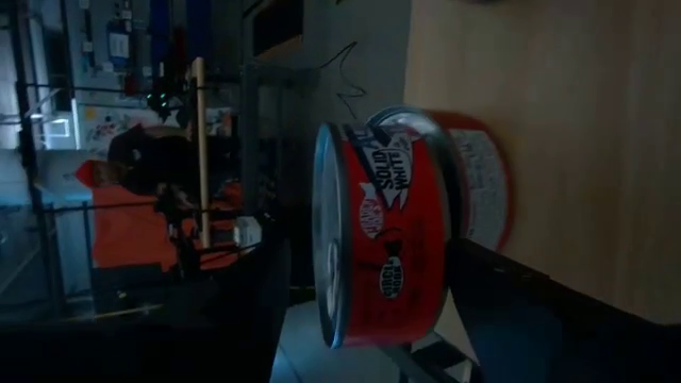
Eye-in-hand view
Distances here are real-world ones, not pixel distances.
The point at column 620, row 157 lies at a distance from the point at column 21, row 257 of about four hundred fourteen centimetres.
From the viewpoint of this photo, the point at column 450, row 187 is thirteen centimetres away.
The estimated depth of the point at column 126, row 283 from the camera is two hundred fifty-three centimetres.
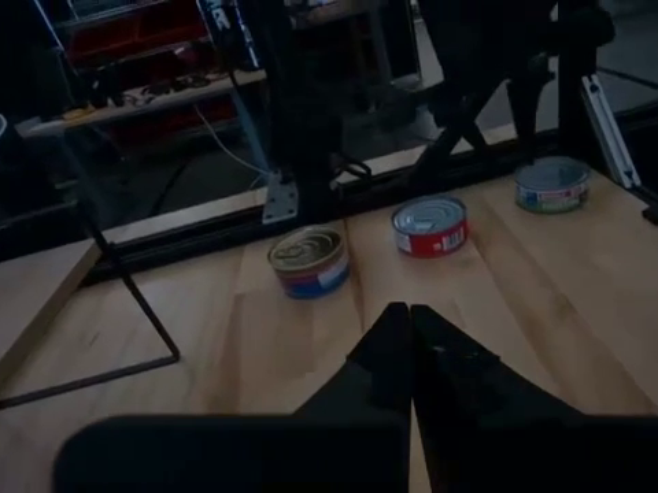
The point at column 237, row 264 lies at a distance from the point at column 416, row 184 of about twenty-six centimetres.
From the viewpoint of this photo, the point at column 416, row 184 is sixty centimetres away.
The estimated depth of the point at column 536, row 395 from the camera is six centimetres.
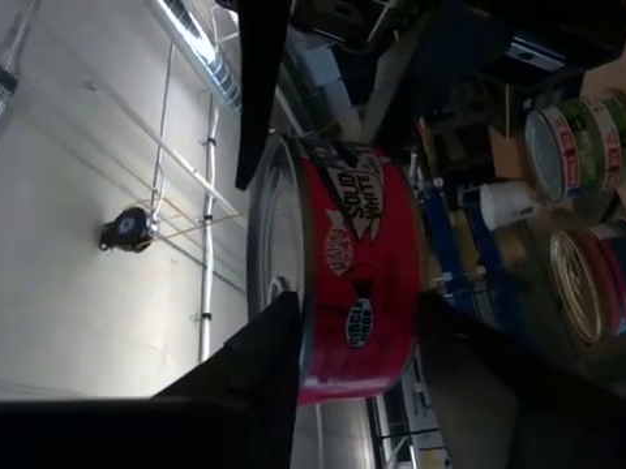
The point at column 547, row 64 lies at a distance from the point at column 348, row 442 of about four hundred forty-four centimetres.
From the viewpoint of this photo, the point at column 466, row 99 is three hundred twenty-nine centimetres away.
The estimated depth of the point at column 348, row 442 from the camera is four hundred six centimetres.
